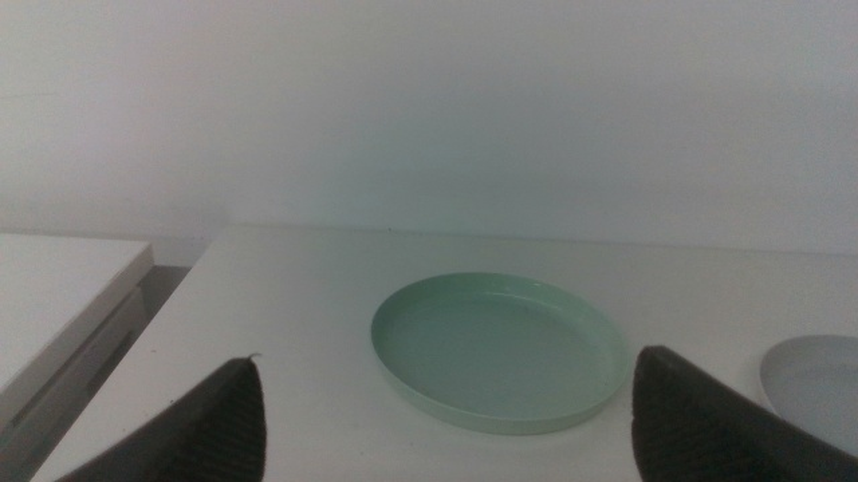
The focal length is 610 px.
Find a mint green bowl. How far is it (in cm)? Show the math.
Location: (499, 351)
Opposite edges: (377, 354), (629, 354)
Apparent span = 629 - 377 = 252 px
True span ≈ 18.9 cm
Depth = focal length × true span / apparent span = 610 × 18.9 / 252 = 45.8 cm
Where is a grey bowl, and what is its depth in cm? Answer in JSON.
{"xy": [811, 382], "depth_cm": 44.6}
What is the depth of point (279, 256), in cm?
59.3
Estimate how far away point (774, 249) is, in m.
0.668
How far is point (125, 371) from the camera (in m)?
0.423
